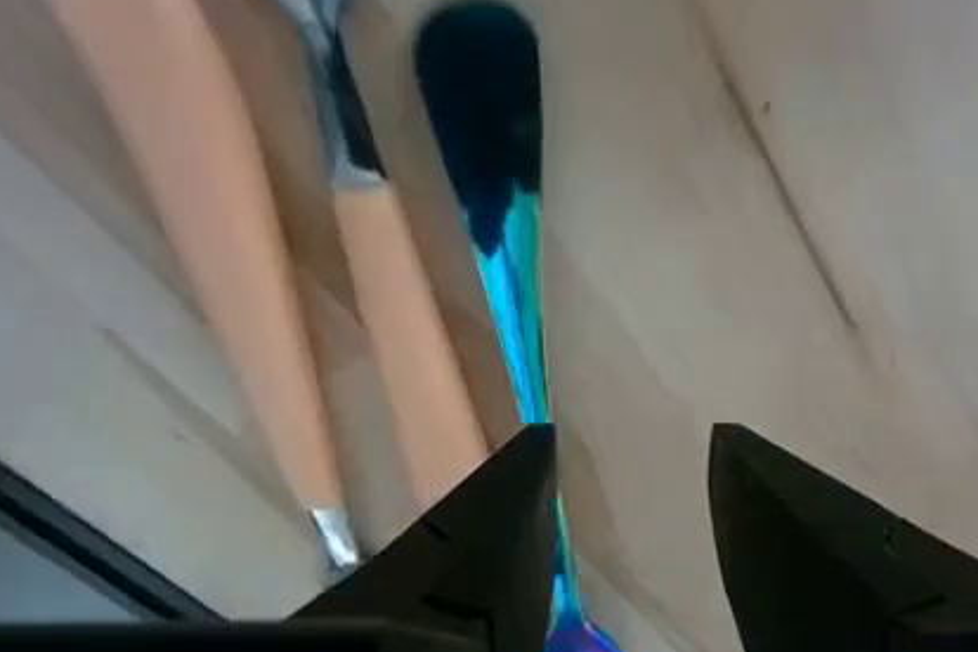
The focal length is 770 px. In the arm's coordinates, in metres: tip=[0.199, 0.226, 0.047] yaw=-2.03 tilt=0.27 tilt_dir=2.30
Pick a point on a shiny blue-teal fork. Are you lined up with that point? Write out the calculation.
Shiny blue-teal fork: at (506, 289)
Going straight down, the gripper lands at: (662, 285)
Gap right in the image ≈ -0.028 m
Gap up in the image ≈ 0.004 m
Image right, in the arm's axes = (cos(yaw), sin(yaw)) = (cos(-2.03), sin(-2.03)) = (-0.443, -0.896)
Image up, in the arm's axes = (-sin(yaw), cos(yaw)) = (0.896, -0.443)
Move = gap right · image right + gap up · image up = -0.028 · (-0.443, -0.896) + 0.004 · (0.896, -0.443) = (0.016, 0.023) m
Goal = tip + move = (0.199, 0.226) + (0.016, 0.023) = (0.215, 0.249) m
Length of the move = √(0.016² + 0.023²) = 0.028 m
Lined up (within 0.02 m)? 0.028 ≥ 0.02, so no
